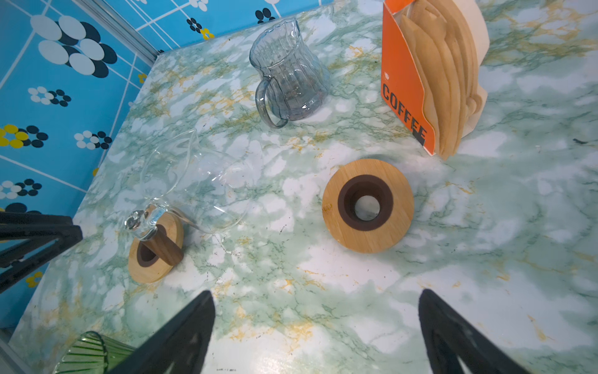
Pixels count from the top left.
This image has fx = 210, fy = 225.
Which direction, left or right, should a viewer glance to move from the grey ribbed pitcher over to the wooden grip in this picture?
1) right 2) left
2)

When pixel columns are numbered from the left, which object has the smaller column index, the grey ribbed pitcher or the wooden grip?
1) the wooden grip 2) the grey ribbed pitcher
1)

If y grows downward from the top of the photo, does the grey ribbed pitcher have a smaller y than the wooden grip?
1) no 2) yes
2)

